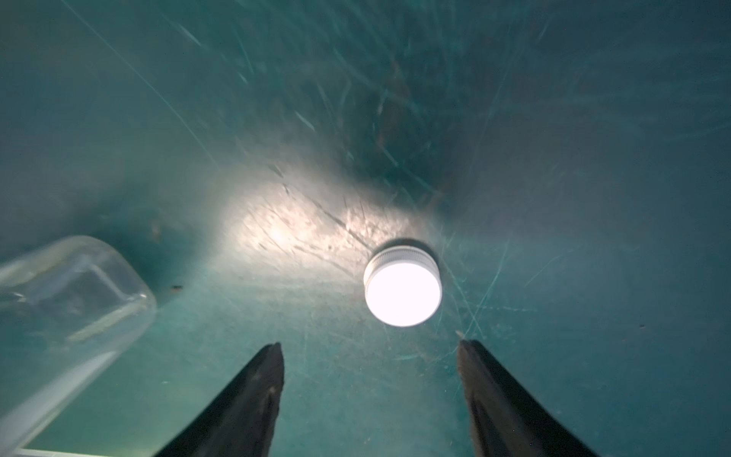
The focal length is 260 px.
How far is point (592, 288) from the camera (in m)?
0.141
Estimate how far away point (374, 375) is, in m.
0.168
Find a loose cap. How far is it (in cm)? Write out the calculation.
Pixel: (402, 293)
Edge pixels: (398, 246), (407, 326)
Size in pixels = √((407 − 398)² + (326 − 246)²) = 81 px
Actual size ≈ 4.1 cm
Distance = focal length × actual size / size in pixels = 260 × 4.1 / 81 = 13.2 cm
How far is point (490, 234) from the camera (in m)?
0.130
